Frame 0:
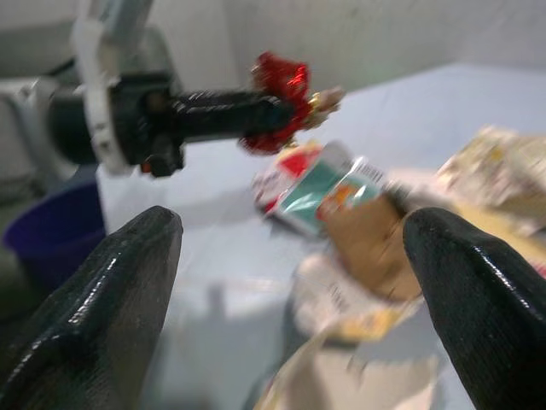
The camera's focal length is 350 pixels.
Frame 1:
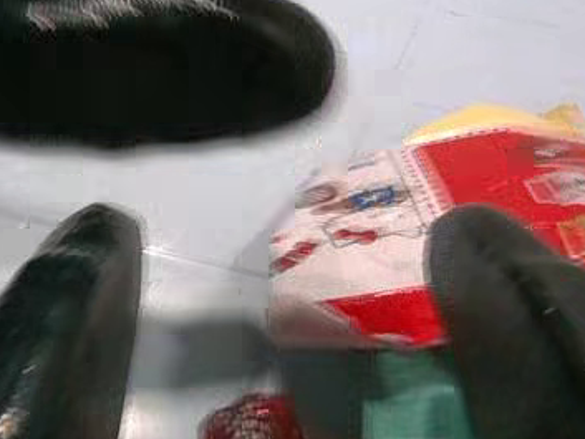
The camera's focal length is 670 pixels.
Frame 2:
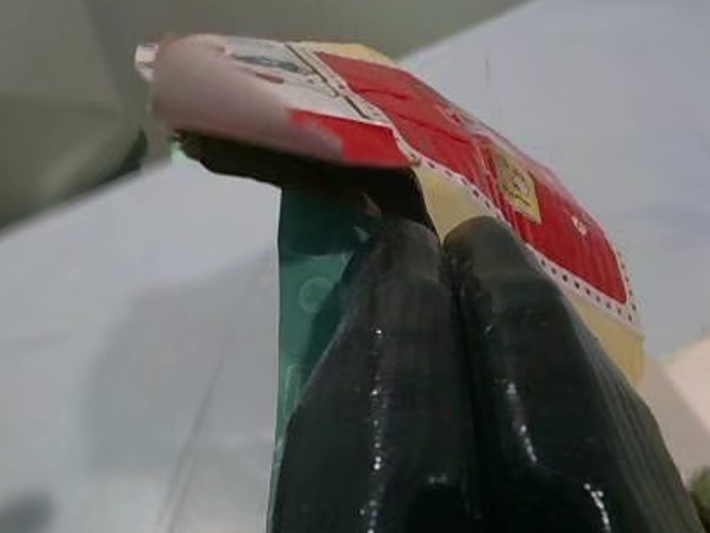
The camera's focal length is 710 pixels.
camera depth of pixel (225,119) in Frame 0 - 20.8 cm
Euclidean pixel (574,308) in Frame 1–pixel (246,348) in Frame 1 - 9.9 cm
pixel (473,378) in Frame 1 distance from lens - 8.9 cm
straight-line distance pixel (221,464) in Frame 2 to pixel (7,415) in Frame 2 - 8.8 cm
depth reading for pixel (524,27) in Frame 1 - 34.5 cm
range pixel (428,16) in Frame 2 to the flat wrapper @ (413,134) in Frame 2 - 80.7 cm
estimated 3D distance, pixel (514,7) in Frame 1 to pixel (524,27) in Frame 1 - 2.8 cm
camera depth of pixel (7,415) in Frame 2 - 25.8 cm
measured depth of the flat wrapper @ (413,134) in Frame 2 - 12.5 cm
